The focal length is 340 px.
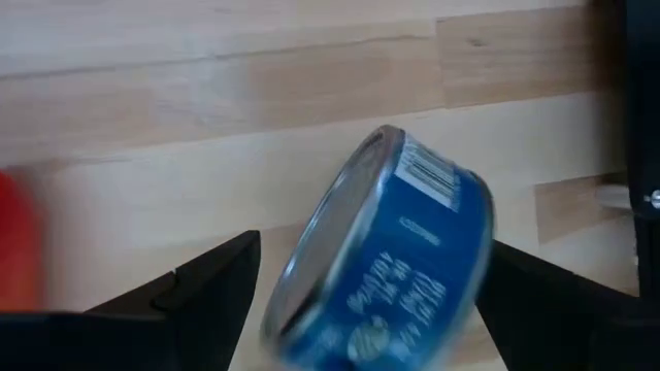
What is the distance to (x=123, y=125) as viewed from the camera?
143 millimetres

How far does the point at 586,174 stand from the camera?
6.90 inches

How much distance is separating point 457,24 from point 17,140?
0.201 meters

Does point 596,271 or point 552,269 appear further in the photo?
point 596,271

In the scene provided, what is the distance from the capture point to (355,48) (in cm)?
15.5

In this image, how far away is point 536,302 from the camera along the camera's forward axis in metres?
0.072

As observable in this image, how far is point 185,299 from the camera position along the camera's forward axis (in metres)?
0.064

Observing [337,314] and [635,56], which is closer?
[337,314]

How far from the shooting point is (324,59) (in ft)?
0.503

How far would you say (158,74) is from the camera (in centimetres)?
14.4

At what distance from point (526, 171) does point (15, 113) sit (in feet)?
0.765

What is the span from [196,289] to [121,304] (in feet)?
0.043

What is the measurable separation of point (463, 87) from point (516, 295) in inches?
4.51

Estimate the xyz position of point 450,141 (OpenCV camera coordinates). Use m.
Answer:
(0.059, -0.022, 0.164)

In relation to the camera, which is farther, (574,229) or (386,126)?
(574,229)

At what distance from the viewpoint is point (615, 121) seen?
0.575 ft

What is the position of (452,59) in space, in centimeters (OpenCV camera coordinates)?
(5.9, -6.2, 16.2)

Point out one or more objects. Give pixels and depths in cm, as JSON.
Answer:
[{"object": "blue-labelled tin can", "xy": [387, 262], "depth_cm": 7.6}]
